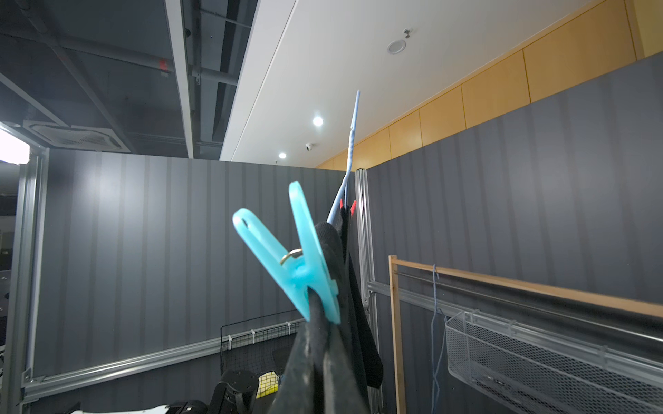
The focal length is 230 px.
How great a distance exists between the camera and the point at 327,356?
71 millimetres

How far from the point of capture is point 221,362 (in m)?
0.707

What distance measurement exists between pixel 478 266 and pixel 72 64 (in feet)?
9.947

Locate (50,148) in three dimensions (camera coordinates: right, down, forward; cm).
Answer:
(-70.8, -13.3, 60.3)

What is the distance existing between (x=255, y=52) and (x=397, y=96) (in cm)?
153.5

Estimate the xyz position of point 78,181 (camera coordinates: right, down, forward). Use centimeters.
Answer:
(-65.5, -5.4, 62.3)

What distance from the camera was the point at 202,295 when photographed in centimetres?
72.7

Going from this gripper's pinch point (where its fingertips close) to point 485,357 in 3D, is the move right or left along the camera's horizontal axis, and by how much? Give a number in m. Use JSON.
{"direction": "right", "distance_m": 0.354}

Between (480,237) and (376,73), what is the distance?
1.948 metres

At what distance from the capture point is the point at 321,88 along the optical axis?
7.577ft

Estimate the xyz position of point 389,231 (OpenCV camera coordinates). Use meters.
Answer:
(0.268, 0.104, 0.912)

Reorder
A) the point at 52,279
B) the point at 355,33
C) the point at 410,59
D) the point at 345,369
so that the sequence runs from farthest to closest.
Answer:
the point at 410,59 → the point at 355,33 → the point at 52,279 → the point at 345,369

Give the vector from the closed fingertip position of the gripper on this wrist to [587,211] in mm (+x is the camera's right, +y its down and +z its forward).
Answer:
(518, -36, 356)

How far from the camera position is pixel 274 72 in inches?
80.82

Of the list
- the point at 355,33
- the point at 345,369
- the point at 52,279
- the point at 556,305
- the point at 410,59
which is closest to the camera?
the point at 345,369

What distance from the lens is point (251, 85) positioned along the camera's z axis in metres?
2.206

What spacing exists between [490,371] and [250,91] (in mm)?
2502

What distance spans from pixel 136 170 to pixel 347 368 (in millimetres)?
839

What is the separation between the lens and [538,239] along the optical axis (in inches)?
20.31

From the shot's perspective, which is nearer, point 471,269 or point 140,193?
point 471,269

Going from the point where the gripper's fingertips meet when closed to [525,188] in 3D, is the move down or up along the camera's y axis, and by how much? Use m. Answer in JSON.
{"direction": "up", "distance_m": 0.082}

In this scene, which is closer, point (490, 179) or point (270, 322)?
point (490, 179)

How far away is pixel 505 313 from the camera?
573mm

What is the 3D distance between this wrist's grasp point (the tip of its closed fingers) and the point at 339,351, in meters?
0.024

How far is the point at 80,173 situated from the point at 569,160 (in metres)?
1.170

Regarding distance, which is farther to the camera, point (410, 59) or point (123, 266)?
point (410, 59)

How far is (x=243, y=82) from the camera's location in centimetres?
217.1
